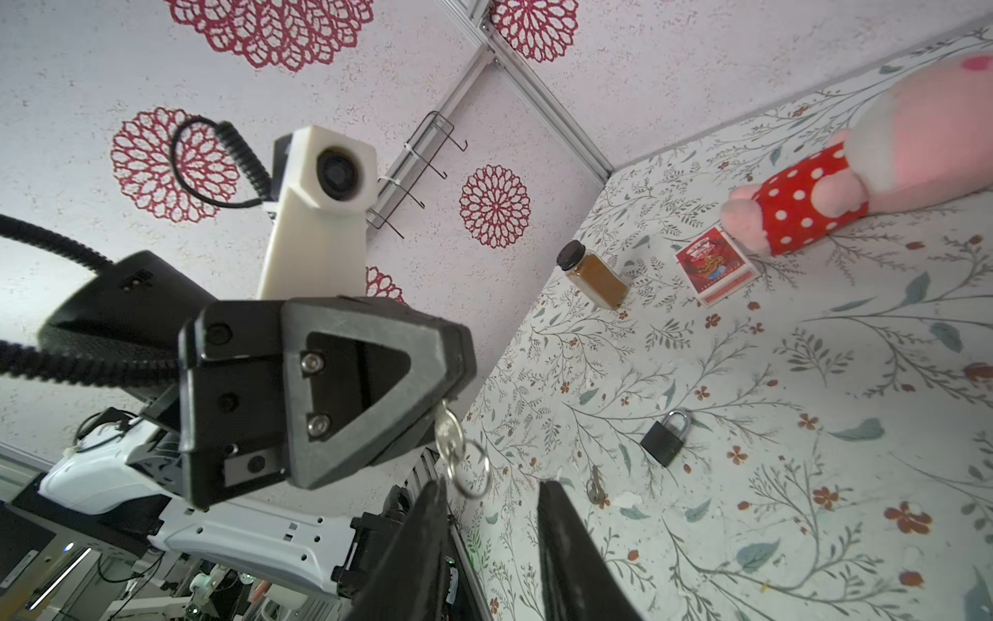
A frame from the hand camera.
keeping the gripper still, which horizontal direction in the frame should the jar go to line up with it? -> left
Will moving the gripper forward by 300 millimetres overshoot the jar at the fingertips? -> no
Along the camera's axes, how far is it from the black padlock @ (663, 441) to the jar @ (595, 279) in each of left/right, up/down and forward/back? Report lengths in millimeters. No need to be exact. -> left by 18; up by 153; forward by 162
